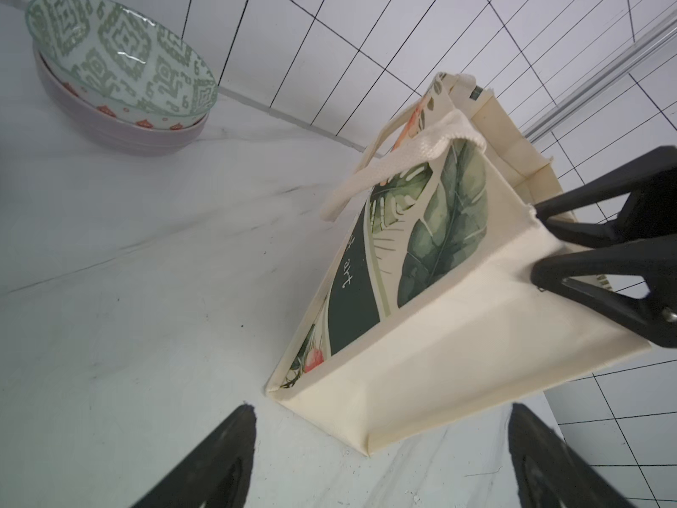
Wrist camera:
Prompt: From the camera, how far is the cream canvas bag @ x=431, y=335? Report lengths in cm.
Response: 19.4

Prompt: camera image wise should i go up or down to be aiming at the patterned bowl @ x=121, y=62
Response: up

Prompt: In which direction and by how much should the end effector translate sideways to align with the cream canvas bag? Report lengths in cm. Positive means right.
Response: +3.9

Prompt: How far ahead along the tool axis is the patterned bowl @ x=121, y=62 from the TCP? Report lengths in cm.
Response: 24.8

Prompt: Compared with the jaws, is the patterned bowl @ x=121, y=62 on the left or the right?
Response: left

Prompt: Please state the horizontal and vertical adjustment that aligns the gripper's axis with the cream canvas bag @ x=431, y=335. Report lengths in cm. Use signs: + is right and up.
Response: (+3.9, -4.5)

